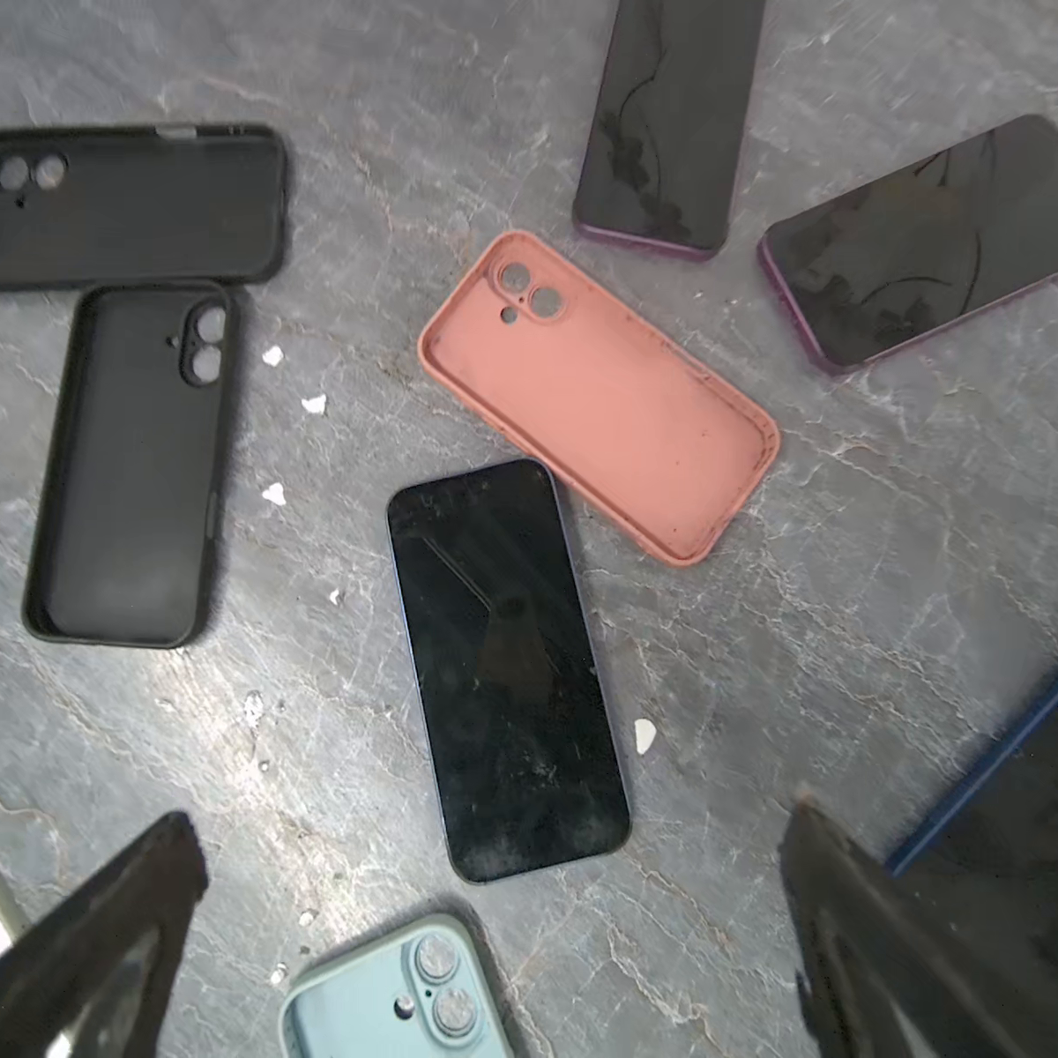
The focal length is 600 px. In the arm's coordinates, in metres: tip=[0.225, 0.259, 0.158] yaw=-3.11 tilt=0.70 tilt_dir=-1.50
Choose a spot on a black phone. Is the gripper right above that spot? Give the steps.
Black phone: at (503, 670)
Spot straight below the gripper: (491, 736)
Gap right in the picture ≈ 0.005 m
Gap up in the picture ≈ 0.023 m
Picture right, in the arm's axes = (cos(yaw), sin(yaw)) = (cos(-3.11), sin(-3.11)) = (-1.000, -0.032)
Picture up, in the arm's axes = (-sin(yaw), cos(yaw)) = (0.032, -1.000)
Move = gap right × picture right + gap up × picture up = 0.005 × (-1.000, -0.032) + 0.023 × (0.032, -1.000) = (-0.004, -0.023) m
Target = tip + move = (0.225, 0.259) + (-0.004, -0.023) = (0.221, 0.236) m
Length of the move = √((-0.004)² + (-0.023)²) = 0.023 m
Lined up (within 0.02 m)? 0.023 ≥ 0.02, so no
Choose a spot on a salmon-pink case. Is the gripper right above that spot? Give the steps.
Salmon-pink case: at (599, 402)
Spot straight below the gripper: (491, 736)
Gap right in the picture ≈ 0.049 m
Gap up in the picture ≈ 0.130 m
Picture right, in the arm's axes = (cos(yaw), sin(yaw)) = (cos(-3.11), sin(-3.11)) = (-1.000, -0.032)
Picture up, in the arm's axes = (-sin(yaw), cos(yaw)) = (0.032, -1.000)
Move = gap right × picture right + gap up × picture up = 0.049 × (-1.000, -0.032) + 0.130 × (0.032, -1.000) = (-0.045, -0.132) m
Target = tip + move = (0.225, 0.259) + (-0.045, -0.132) = (0.180, 0.127) m
Length of the move = √((-0.045)² + (-0.132)²) = 0.139 m
Lined up (within 0.02 m)? 0.139 ≥ 0.02, so no
